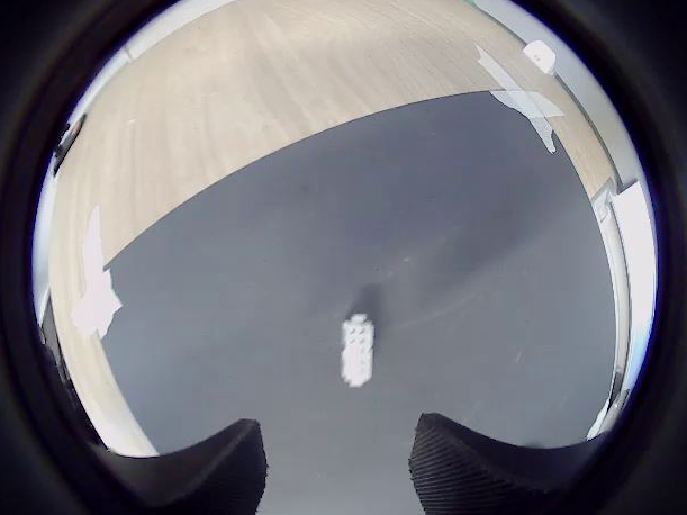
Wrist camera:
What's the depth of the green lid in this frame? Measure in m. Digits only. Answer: not in frame
Find the tiny white terminal and give the pixel. Answer: (359, 350)
